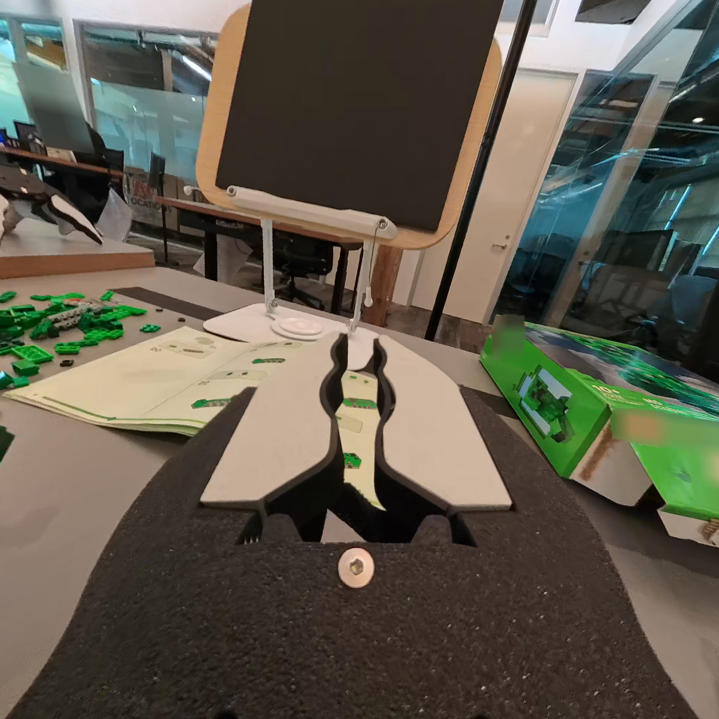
Estimate the camera's range to the point at (107, 17).
[1] 2.24 m
[2] 5.82 m
[3] 1.39 m
[4] 3.61 m
4
From the camera, how far is the point at (693, 561)?
[1] 0.12 m
[2] 0.20 m
2
Depth of the point at (534, 300) from the viewer?
[1] 3.57 m
[2] 2.26 m
1
Farther one, the point at (390, 327) or the point at (126, 95)?
[1] the point at (390, 327)
[2] the point at (126, 95)
2
Tell me the distance between the camera and the point at (157, 99).
[1] 13.30 m
[2] 24.50 m
[3] 7.22 m
[4] 3.92 m
4
